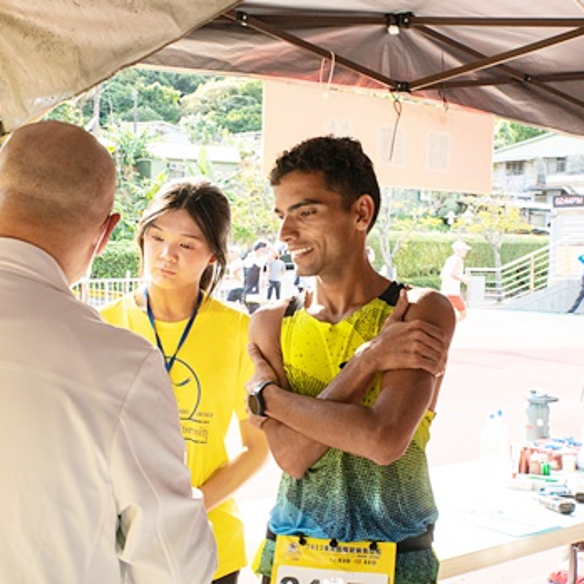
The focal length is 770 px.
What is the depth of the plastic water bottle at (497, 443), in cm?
338.7
